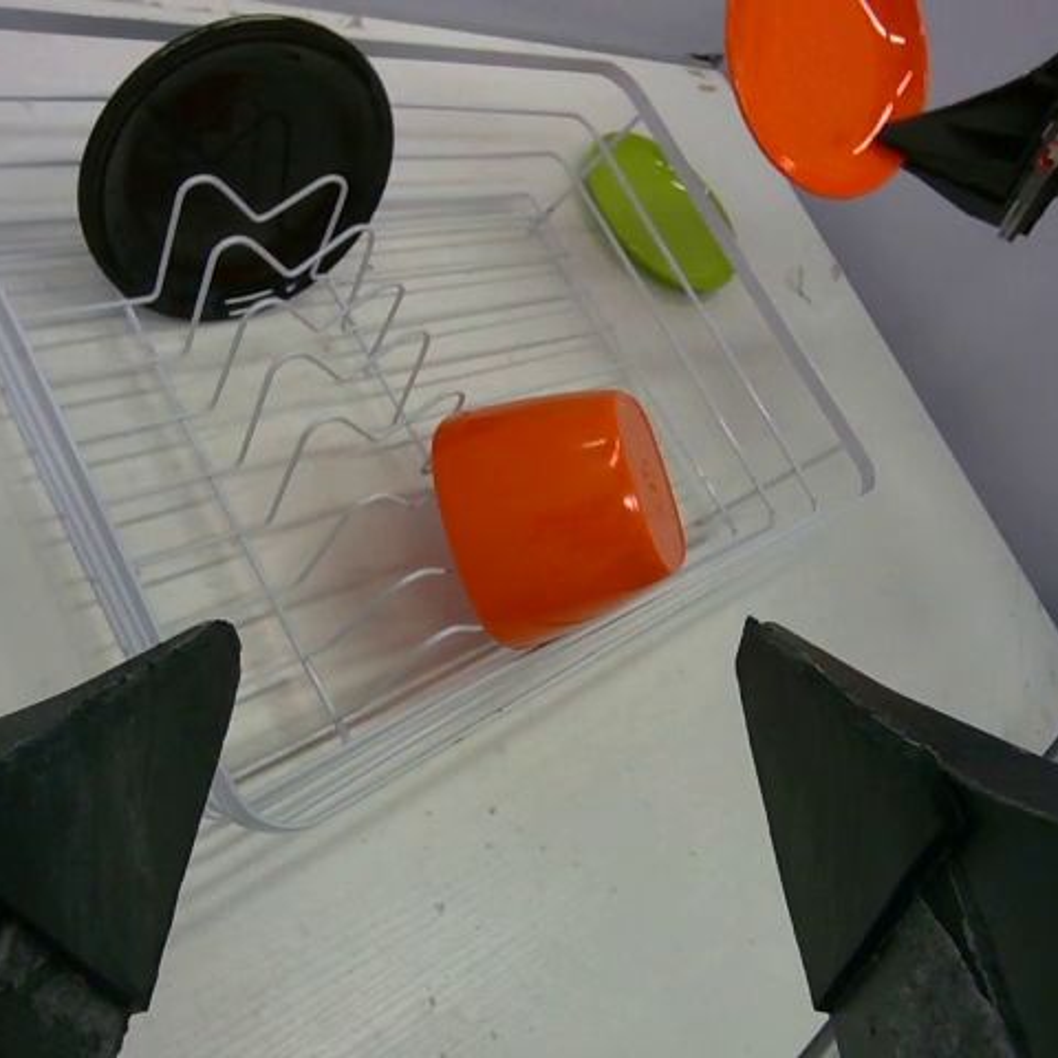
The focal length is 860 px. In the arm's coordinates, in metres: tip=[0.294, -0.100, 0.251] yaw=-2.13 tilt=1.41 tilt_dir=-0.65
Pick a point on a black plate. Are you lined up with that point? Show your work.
Black plate: at (263, 104)
Where the gripper would land if lowered straight down: (179, 881)
Error right in the picture ≈ -0.050 m (measured parallel to the ground, though from here the point appears right of the landing spot)
Error up in the picture ≈ 0.284 m
Picture right, in the arm's axes = (cos(yaw), sin(yaw)) = (cos(-2.13), sin(-2.13)) = (-0.531, -0.848)
Picture up, in the arm's axes = (-sin(yaw), cos(yaw)) = (0.848, -0.531)
Move = error right × picture right + error up × picture up = -0.050 × (-0.531, -0.848) + 0.284 × (0.848, -0.531) = (0.267, -0.108) m
Goal = tip + move = (0.294, -0.100) + (0.267, -0.108) = (0.561, -0.208) m
Distance to move = √(0.267² + (-0.108)²) = 0.288 m
Lined up (within 0.02 m)? 0.288 ≥ 0.02, so no
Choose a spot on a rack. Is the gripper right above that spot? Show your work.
Rack: at (234, 463)
Where the gripper would land if lowered straight down: (179, 881)
Error right in the picture ≈ -0.013 m (measured parallel to the ground, though from here the point appears right of the landing spot)
Error up in the picture ≈ 0.184 m
Picture right, in the arm's axes = (cos(yaw), sin(yaw)) = (cos(-2.13), sin(-2.13)) = (-0.531, -0.848)
Picture up, in the arm's axes = (-sin(yaw), cos(yaw)) = (0.848, -0.531)
Move = error right × picture right + error up × picture up = -0.013 × (-0.531, -0.848) + 0.184 × (0.848, -0.531) = (0.163, -0.087) m
Goal = tip + move = (0.294, -0.100) + (0.163, -0.087) = (0.457, -0.187) m
Distance to move = √(0.163² + (-0.087)²) = 0.185 m
Lined up (within 0.02 m)? 0.185 ≥ 0.02, so no
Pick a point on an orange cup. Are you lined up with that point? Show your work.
Orange cup: at (563, 523)
Where the gripper would land if lowered straight down: (179, 881)
Error right in the picture ≈ 0.096 m
Error up in the picture ≈ 0.125 m
Picture right, in the arm's axes = (cos(yaw), sin(yaw)) = (cos(-2.13), sin(-2.13)) = (-0.531, -0.848)
Picture up, in the arm's axes = (-sin(yaw), cos(yaw)) = (0.848, -0.531)
Move = error right × picture right + error up × picture up = 0.096 × (-0.531, -0.848) + 0.125 × (0.848, -0.531) = (0.055, -0.148) m
Goal = tip + move = (0.294, -0.100) + (0.055, -0.148) = (0.349, -0.248) m
Distance to move = √(0.055² + (-0.148)²) = 0.158 m
Lined up (within 0.02 m)? 0.158 ≥ 0.02, so no
